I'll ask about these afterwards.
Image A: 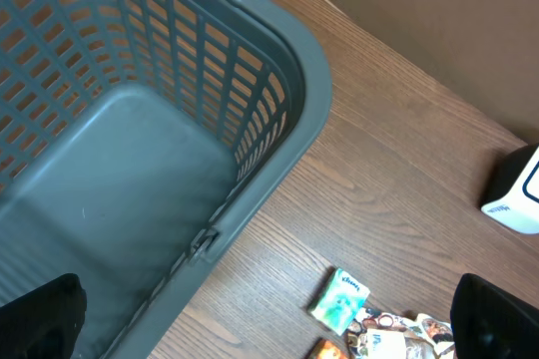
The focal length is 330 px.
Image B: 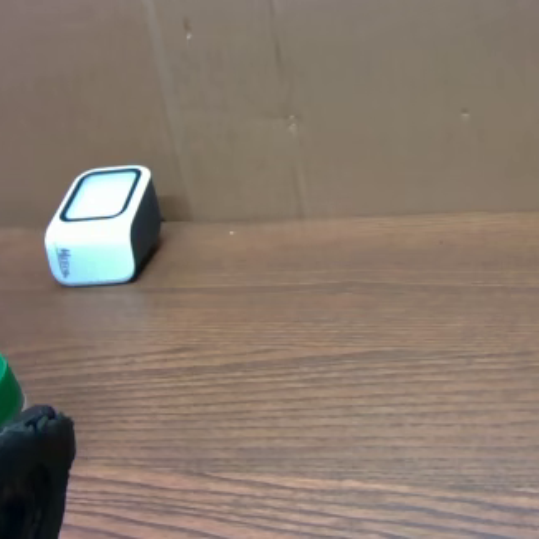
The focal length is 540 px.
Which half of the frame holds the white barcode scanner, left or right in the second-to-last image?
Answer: right
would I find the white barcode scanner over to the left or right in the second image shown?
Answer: left
